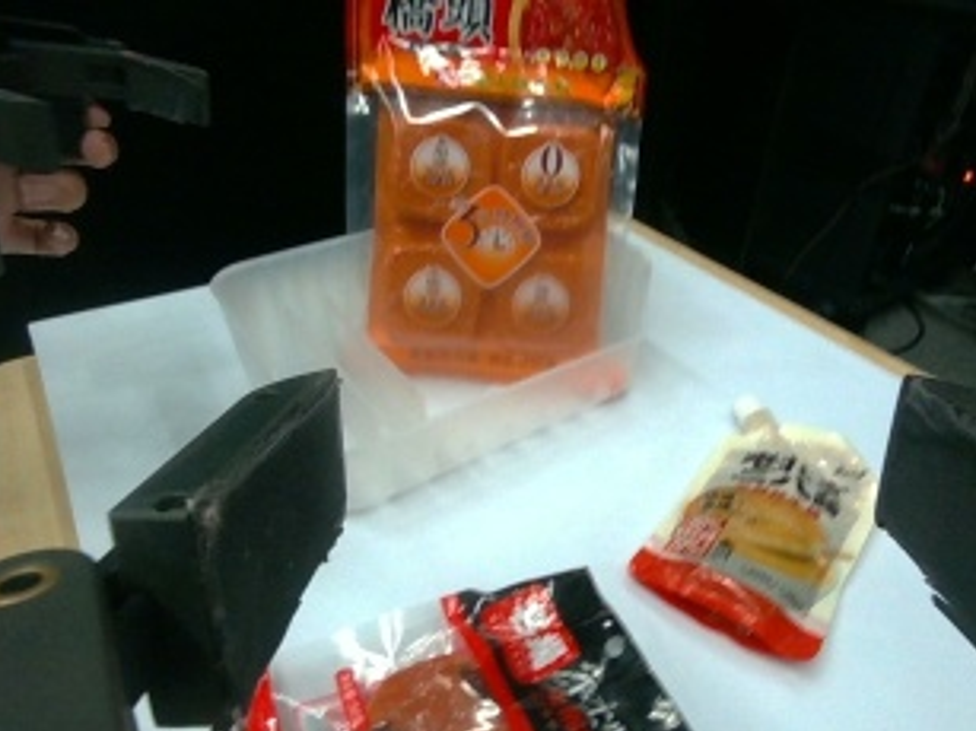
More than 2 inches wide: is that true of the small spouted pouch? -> yes
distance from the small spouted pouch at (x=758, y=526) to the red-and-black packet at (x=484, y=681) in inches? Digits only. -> 6.2
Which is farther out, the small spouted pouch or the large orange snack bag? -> large orange snack bag
